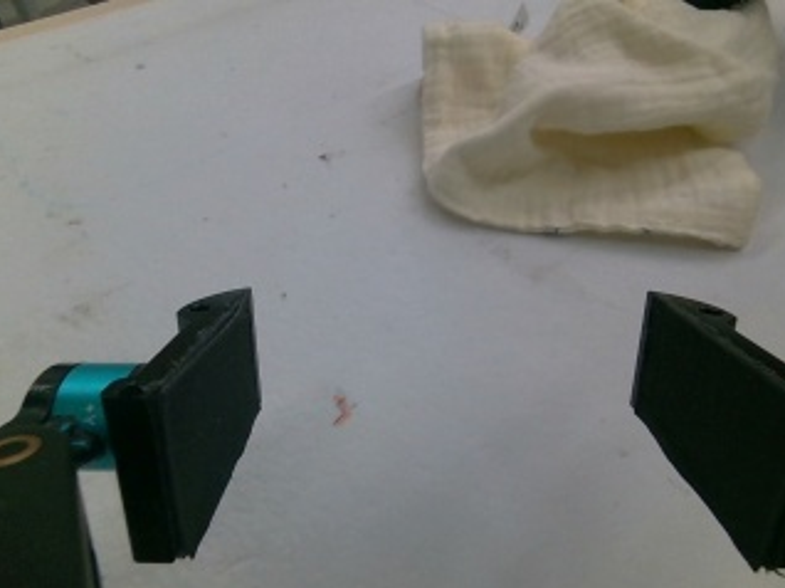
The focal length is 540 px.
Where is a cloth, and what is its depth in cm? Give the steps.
Position in the image: (588, 119)
Edges: (423, 123), (761, 123)
Apparent size = 761 − 423 = 338 px
True size ≈ 15.4 cm
Depth = focal length × true size ÷ apparent size = 540 × 15.4 ÷ 338 = 24.6 cm
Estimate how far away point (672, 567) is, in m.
0.14
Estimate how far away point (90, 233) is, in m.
0.23
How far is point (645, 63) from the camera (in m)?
0.25
